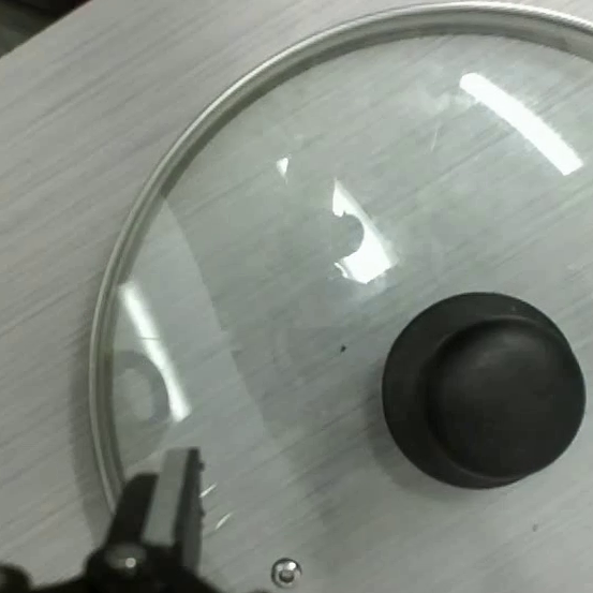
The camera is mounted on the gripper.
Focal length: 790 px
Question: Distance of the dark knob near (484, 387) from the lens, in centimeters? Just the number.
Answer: 23.9

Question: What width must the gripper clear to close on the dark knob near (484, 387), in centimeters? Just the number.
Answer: 6.1

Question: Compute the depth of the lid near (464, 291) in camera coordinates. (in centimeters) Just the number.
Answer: 28.0

